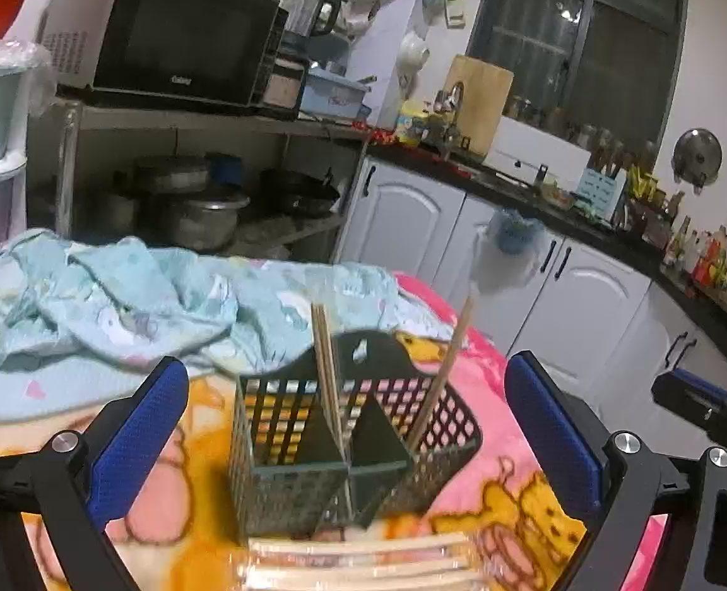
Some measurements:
- camera range to the surface at (435, 504): 0.335 metres
- camera range to the surface at (607, 96): 1.538 metres
- camera range to the surface at (231, 351): 0.414 metres
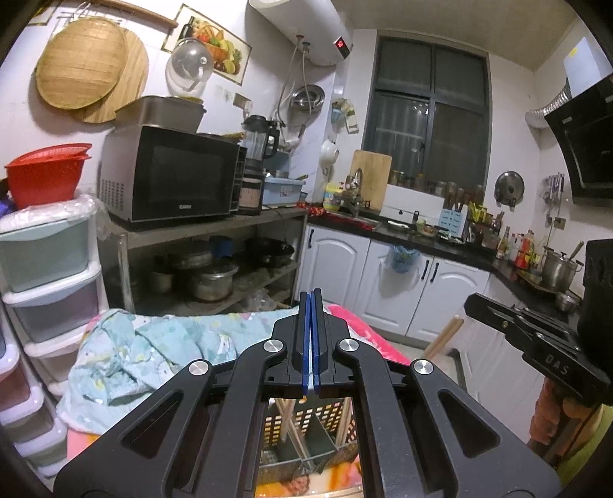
- camera range to the surface at (472, 199): 1.555 metres
- camera range to the surface at (342, 64): 1.583 metres
- camera range to the surface at (389, 423): 0.043 metres
